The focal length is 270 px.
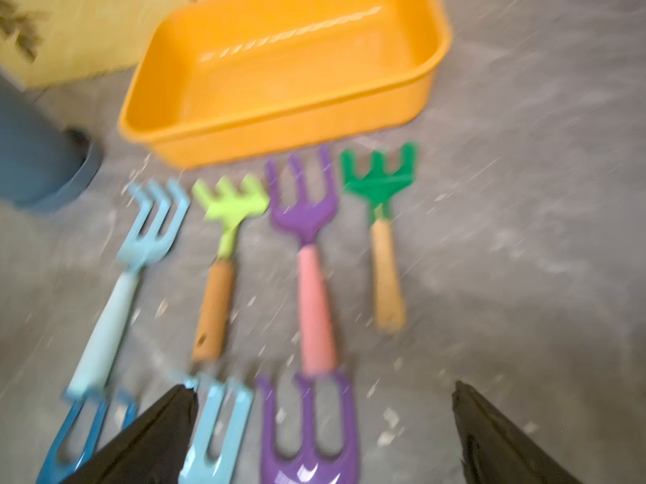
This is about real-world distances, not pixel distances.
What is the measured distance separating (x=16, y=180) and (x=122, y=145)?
123mm

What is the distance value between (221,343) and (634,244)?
34.0cm

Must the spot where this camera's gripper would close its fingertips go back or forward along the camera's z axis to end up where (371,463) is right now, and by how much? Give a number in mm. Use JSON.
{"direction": "forward", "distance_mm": 95}

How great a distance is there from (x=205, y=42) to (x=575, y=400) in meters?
0.560

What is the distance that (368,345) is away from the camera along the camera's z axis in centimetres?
22.2

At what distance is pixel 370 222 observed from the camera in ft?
0.873

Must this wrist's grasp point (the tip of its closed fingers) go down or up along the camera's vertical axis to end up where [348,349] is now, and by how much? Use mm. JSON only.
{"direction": "down", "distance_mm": 31}

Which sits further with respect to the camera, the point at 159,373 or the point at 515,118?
the point at 515,118

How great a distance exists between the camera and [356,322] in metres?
0.231

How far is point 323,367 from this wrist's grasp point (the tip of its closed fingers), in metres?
0.115

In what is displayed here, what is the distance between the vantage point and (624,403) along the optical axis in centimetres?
18.2

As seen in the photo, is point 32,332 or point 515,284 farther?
point 32,332

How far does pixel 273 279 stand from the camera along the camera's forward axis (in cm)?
25.9

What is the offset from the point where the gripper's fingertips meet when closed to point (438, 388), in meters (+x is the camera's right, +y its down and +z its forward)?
(0.087, 0.049, 0.107)

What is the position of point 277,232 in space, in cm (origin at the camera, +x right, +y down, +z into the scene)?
(-4.7, -0.9, 27.9)

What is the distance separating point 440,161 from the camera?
0.923 ft

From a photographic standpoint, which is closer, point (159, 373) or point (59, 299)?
point (159, 373)

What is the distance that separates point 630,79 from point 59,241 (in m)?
0.660

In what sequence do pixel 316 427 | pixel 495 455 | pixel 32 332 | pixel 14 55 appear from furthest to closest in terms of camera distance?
pixel 14 55
pixel 32 332
pixel 316 427
pixel 495 455

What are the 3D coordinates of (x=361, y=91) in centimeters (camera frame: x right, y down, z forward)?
(3.7, -13.5, 26.3)

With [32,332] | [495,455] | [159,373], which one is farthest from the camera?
[32,332]

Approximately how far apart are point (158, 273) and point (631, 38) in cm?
56.1

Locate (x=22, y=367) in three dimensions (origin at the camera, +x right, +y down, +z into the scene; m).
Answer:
(-0.307, 0.119, 0.266)

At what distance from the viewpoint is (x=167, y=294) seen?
273 mm

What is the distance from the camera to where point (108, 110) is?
429mm

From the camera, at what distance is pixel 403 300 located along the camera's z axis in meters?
0.230

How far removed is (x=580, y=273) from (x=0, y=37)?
906 mm
